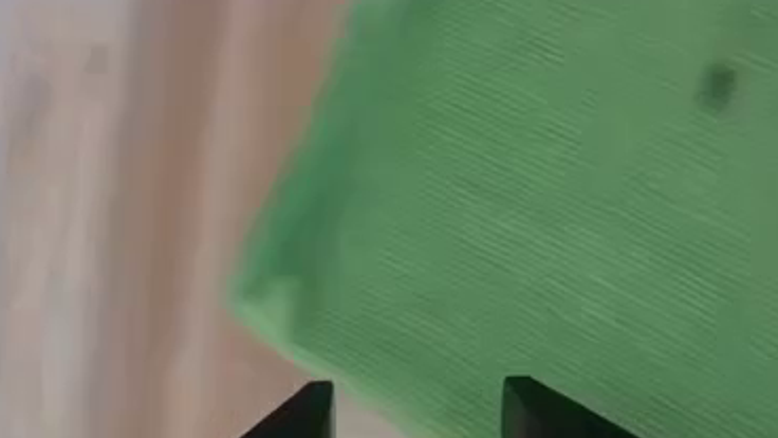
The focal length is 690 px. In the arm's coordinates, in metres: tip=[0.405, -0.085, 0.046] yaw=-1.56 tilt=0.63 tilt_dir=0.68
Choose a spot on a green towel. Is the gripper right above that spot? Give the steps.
Green towel: at (647, 191)
Where the gripper would land: (489, 400)
Gap right in the image: about 0.035 m
Gap up in the image: about 0.044 m
Image right, in the arm's axes = (cos(yaw), sin(yaw)) = (cos(-1.56), sin(-1.56)) = (0.011, -1.000)
Image up, in the arm's axes = (-sin(yaw), cos(yaw)) = (1.000, 0.011)
Move = gap right * image right + gap up * image up = 0.035 * (0.011, -1.000) + 0.044 * (1.000, 0.011) = (0.044, -0.035) m
Goal = tip + move = (0.405, -0.085) + (0.044, -0.035) = (0.449, -0.120) m
Distance to move = sqrt(0.044^2 + (-0.035)^2) = 0.056 m
Lined up (within 0.02 m)? 0.056 >= 0.02, so no
